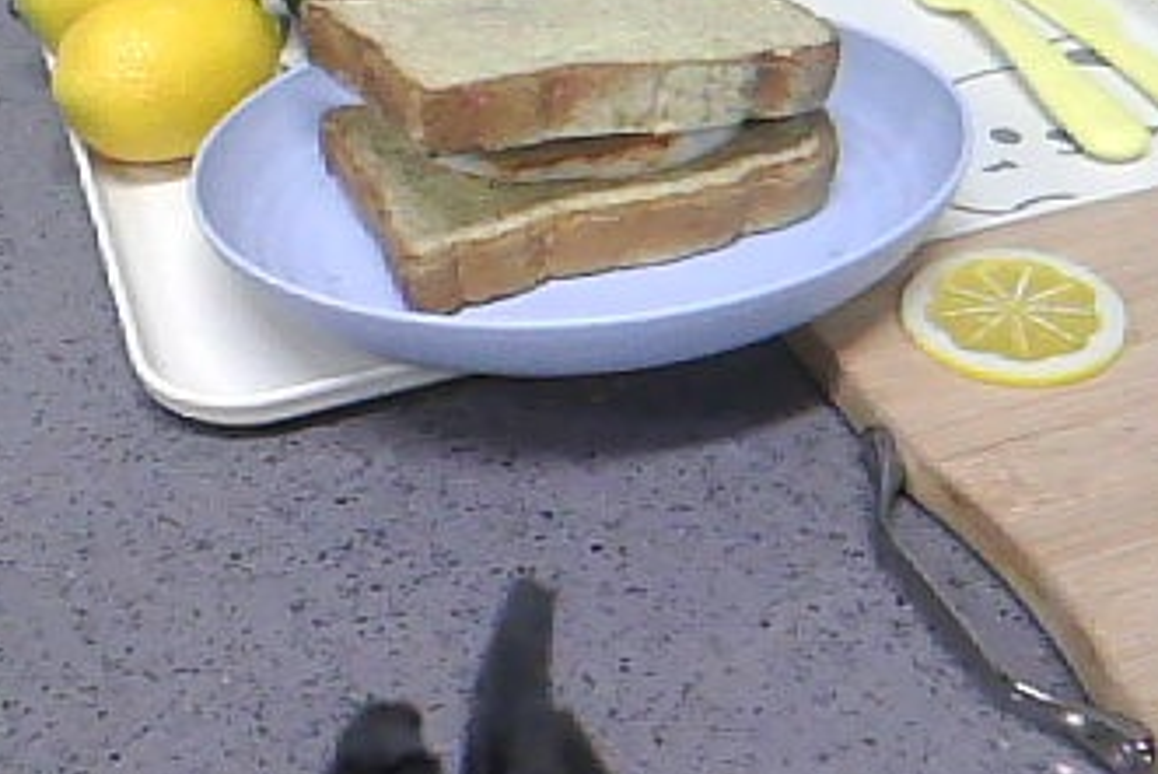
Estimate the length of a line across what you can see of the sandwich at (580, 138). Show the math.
Actual size ≈ 15.0 cm
Endpoints: (326, 158), (828, 119)
Size in the image = √((828 - 326)² + (158 - 119)²) = 504 px
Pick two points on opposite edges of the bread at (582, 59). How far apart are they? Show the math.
Actual size ≈ 13.8 cm
Endpoints: (341, 79), (836, 40)
Size in the image = √((836 - 341)² + (79 - 40)²) = 497 px
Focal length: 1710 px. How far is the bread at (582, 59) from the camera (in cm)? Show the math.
Distance from the camera = focal length × actual size / size in the image = 1710 × 13.8 / 497 = 47.5 cm
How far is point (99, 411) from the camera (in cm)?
47.9
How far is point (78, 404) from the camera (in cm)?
48.3
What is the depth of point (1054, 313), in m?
0.45
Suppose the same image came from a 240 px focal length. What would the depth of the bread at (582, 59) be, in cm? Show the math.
Distance from the camera = focal length × actual size / size in the image = 240 × 13.8 / 497 = 6.7 cm
